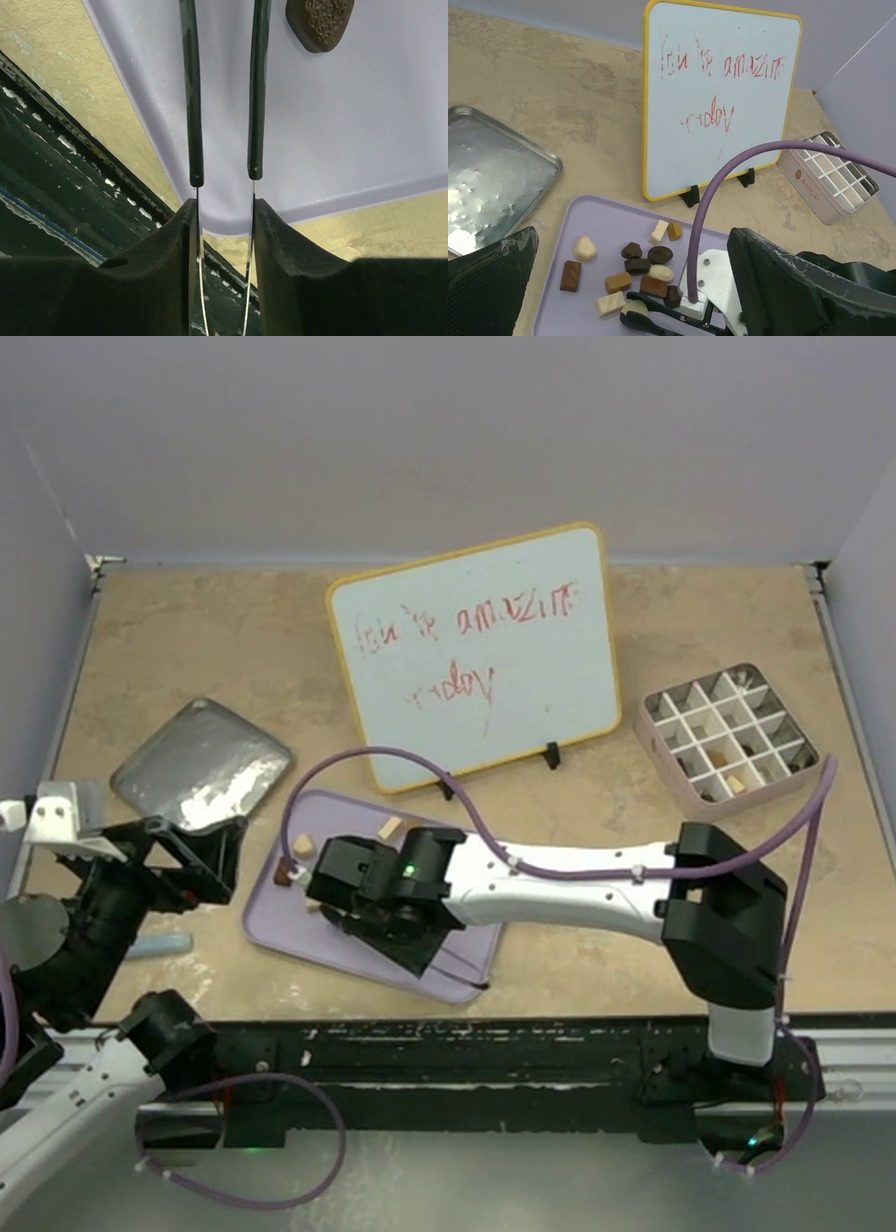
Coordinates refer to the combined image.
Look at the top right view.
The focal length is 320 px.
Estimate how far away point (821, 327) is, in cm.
7.7
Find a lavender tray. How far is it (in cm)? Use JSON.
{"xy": [560, 326], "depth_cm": 36.5}
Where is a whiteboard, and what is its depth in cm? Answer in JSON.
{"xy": [723, 104], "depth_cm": 51.4}
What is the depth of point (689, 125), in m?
0.484
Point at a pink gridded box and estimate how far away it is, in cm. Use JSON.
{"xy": [830, 181], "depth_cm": 66.2}
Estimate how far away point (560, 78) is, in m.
0.590
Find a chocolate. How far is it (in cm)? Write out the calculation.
Location: (638, 270)
Opposite edges: (625, 266), (650, 266)
Apparent span = 650 - 625 = 25 px
Real span ≈ 3.4 cm
Depth = focal length * real span / apparent span = 320 * 3.4 / 25 = 43.5 cm
